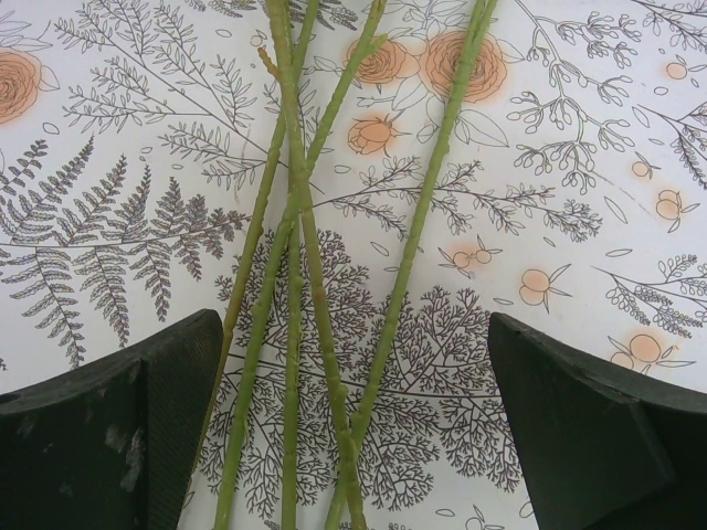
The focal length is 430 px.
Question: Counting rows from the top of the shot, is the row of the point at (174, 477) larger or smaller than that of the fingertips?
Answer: Larger.

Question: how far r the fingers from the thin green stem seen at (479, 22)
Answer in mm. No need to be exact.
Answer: 156 mm.

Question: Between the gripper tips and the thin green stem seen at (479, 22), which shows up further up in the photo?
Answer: The thin green stem seen at (479, 22).

